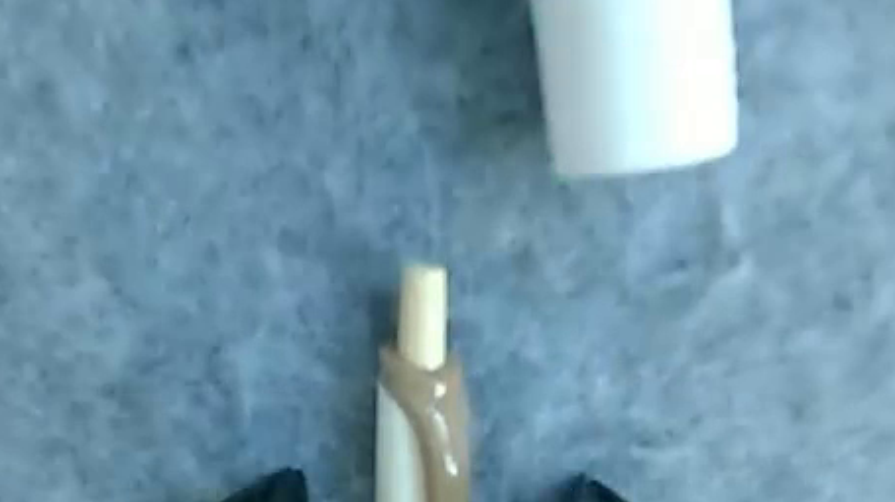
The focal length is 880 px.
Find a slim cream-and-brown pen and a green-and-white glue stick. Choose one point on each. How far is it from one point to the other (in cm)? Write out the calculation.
Slim cream-and-brown pen: pixel (419, 449), depth: about 11.4 cm
Green-and-white glue stick: pixel (630, 16), depth: about 8.9 cm
Offset in the image plane: about 5.1 cm
Depth offset = 11.4 - 8.9 = 2.5 cm
Distance = sqrt(offset in the image plane^2 + depth offset^2) = sqrt(5.1^2 + 2.5^2) = 5.7 cm
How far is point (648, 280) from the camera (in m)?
0.113
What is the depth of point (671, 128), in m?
0.092
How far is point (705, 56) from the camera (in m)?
0.090
